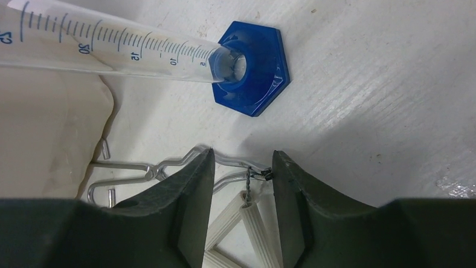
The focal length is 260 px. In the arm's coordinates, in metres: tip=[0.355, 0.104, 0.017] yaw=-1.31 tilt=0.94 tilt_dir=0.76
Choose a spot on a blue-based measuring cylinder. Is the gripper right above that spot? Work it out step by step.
Blue-based measuring cylinder: pixel (54, 35)
Where the gripper would land: (255, 150)
Error right in the image ≈ -0.013 m
Error up in the image ≈ 0.051 m
Image right, in the arm's axes = (cos(yaw), sin(yaw)) = (cos(-1.31), sin(-1.31)) = (0.258, -0.966)
Image up, in the arm's axes = (-sin(yaw), cos(yaw)) = (0.966, 0.258)
Move = error right × image right + error up × image up = -0.013 × (0.258, -0.966) + 0.051 × (0.966, 0.258) = (0.046, 0.026) m
New position = tip + move = (0.355, 0.104) + (0.046, 0.026) = (0.401, 0.130) m
Distance to move = √(0.046² + 0.026²) = 0.053 m
Lined up (within 0.02 m)? 0.053 ≥ 0.02, so no
